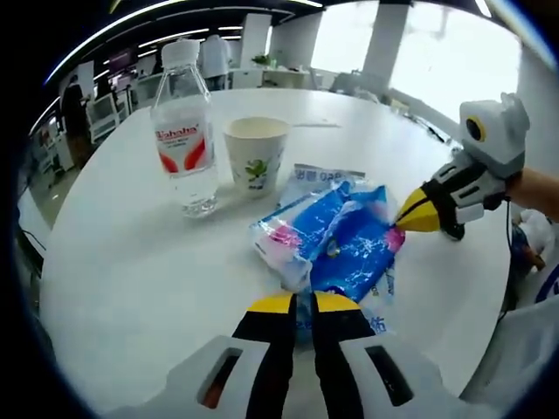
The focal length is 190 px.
Q1. What's the as-the-crow-flies distance from point (167, 298) to point (234, 114), in cm? Round it. Leave out the unit.
A1. 47

Q2. What's the as-the-crow-flies distance from point (281, 236) to point (334, 165), in cm? Round it. Leave out the unit.
A2. 20

Q3. What's the as-the-crow-flies distance from point (281, 84) to point (306, 178), in cm? Round it. Leave out the unit.
A3. 378

Q4. Is point (306, 178) or is point (167, 298) the farther one from the camera?
A4. point (306, 178)

